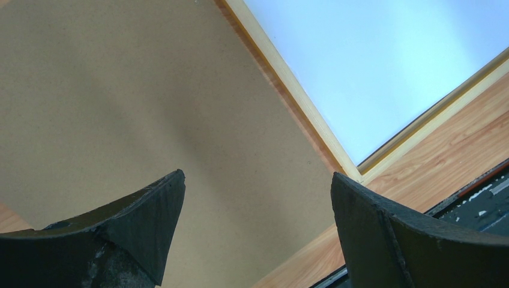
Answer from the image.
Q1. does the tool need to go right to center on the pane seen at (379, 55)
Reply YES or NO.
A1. YES

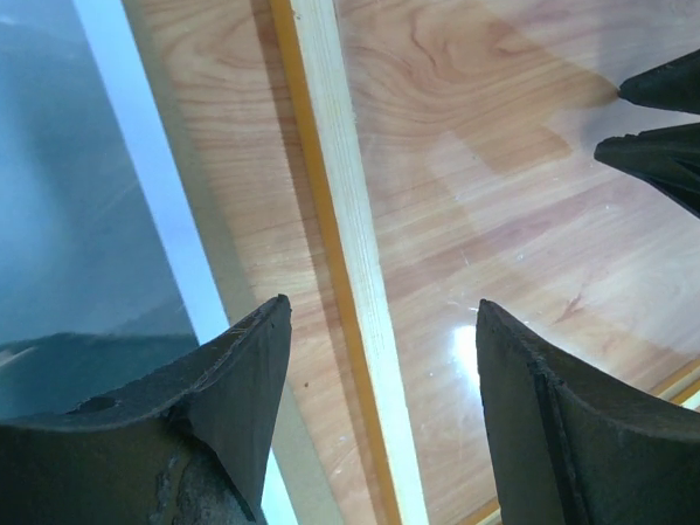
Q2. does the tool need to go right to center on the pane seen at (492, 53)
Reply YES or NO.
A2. YES

